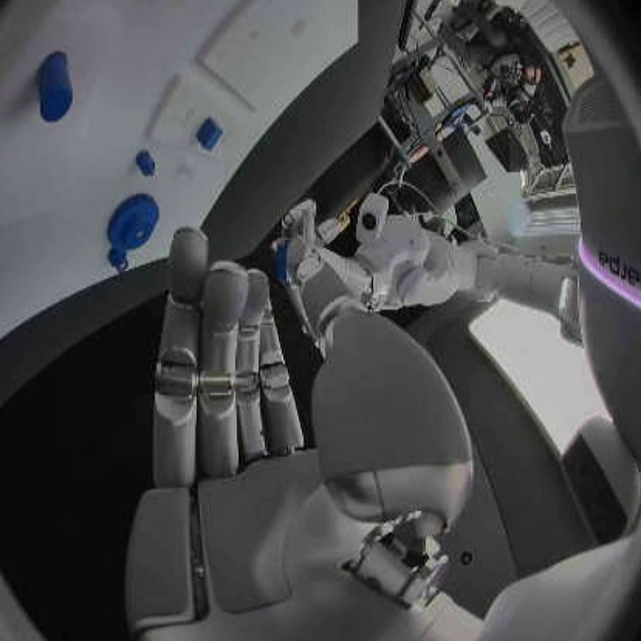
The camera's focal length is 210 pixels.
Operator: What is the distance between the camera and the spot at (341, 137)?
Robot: Roughly 45.6 centimeters.
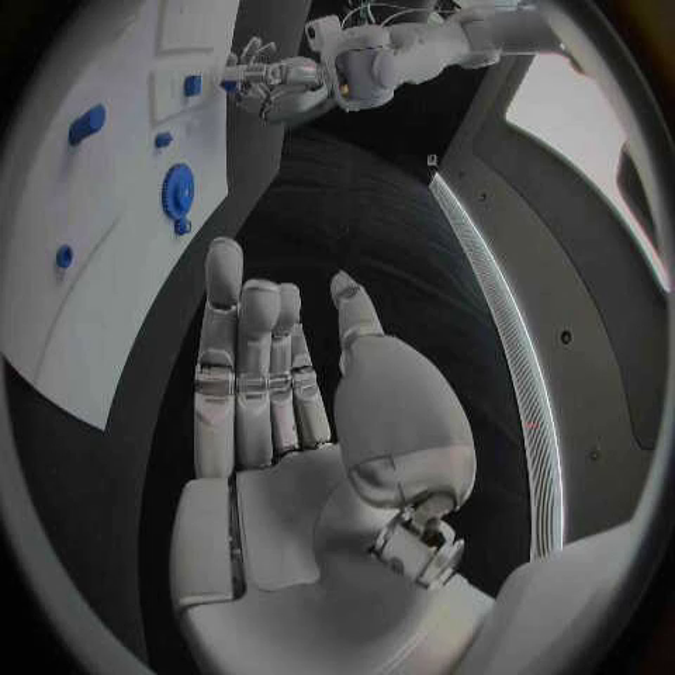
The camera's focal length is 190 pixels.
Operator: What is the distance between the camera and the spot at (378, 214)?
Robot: Roughly 162.3 centimeters.
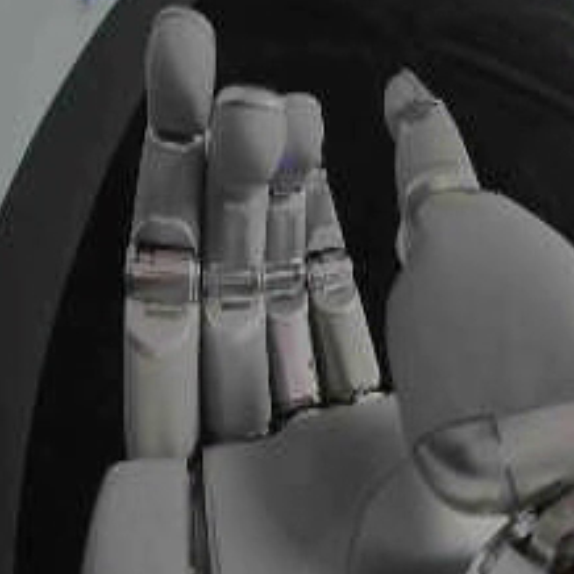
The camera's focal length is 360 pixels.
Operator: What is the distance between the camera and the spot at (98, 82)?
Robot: Roughly 29.2 centimeters.
